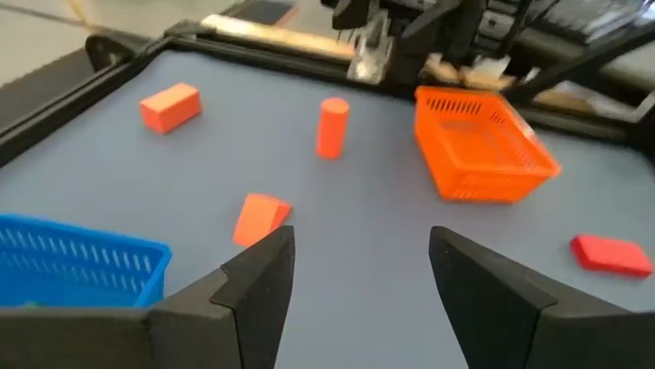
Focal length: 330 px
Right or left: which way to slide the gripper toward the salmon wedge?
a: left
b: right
a: left
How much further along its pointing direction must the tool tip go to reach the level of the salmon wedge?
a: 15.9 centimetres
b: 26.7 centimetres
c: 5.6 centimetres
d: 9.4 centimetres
a: 15.9 centimetres
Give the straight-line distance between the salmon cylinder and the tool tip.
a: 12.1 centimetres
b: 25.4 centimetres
b: 25.4 centimetres
